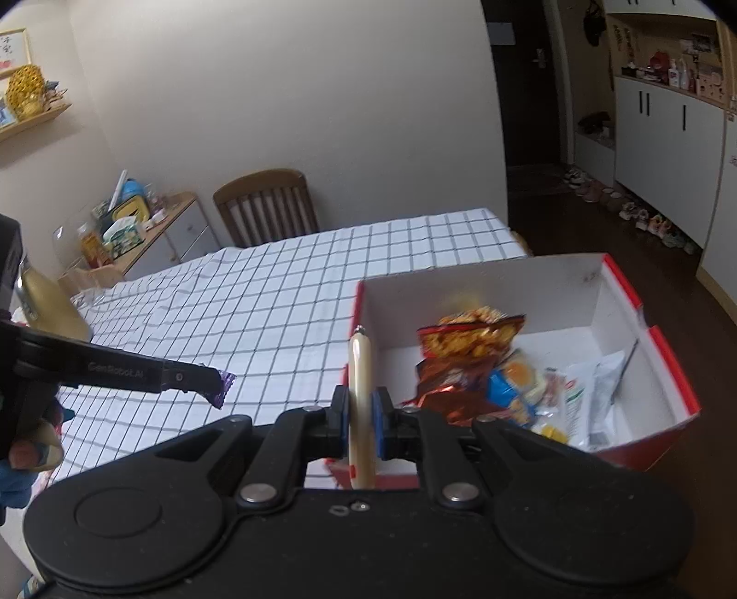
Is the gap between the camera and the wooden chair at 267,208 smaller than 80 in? yes
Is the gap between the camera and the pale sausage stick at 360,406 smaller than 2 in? no
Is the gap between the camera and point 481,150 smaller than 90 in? yes
